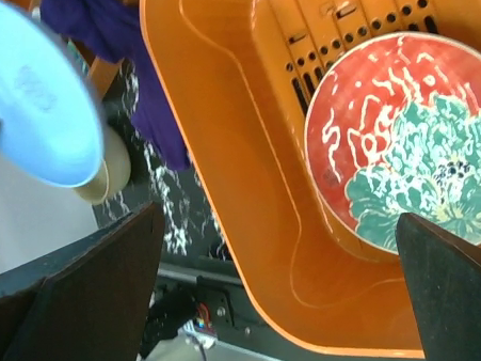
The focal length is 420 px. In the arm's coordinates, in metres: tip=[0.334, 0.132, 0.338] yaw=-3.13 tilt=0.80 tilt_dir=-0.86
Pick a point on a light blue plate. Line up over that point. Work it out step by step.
Light blue plate: pixel (6, 71)
Spot straight below the gripper: (451, 111)
Gap right in the picture: about -0.380 m
Gap up in the picture: about 0.037 m
Picture right, in the arm's axes = (cos(yaw), sin(yaw)) = (cos(-3.13), sin(-3.13)) = (-1.000, -0.012)
Picture up, in the arm's axes = (-sin(yaw), cos(yaw)) = (0.012, -1.000)
Move = gap right * picture right + gap up * picture up = -0.380 * (-1.000, -0.012) + 0.037 * (0.012, -1.000) = (0.380, -0.032) m
Goal = tip + move = (0.334, 0.132) + (0.380, -0.032) = (0.714, 0.100) m
Length of the move = sqrt(0.380^2 + (-0.032)^2) = 0.381 m
Lined up already (within 0.02 m)? 0.381 >= 0.02, so no
